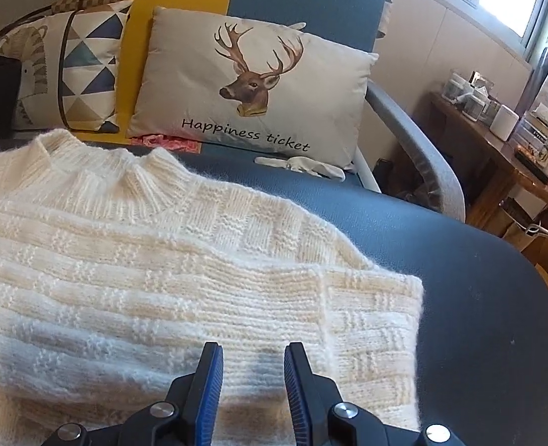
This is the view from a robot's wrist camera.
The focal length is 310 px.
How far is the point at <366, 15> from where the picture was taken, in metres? About 0.646 m
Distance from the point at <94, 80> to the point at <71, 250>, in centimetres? About 59.7 cm
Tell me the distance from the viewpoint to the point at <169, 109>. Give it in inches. About 23.3 in
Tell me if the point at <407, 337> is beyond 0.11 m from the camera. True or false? True
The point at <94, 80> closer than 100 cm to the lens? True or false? True
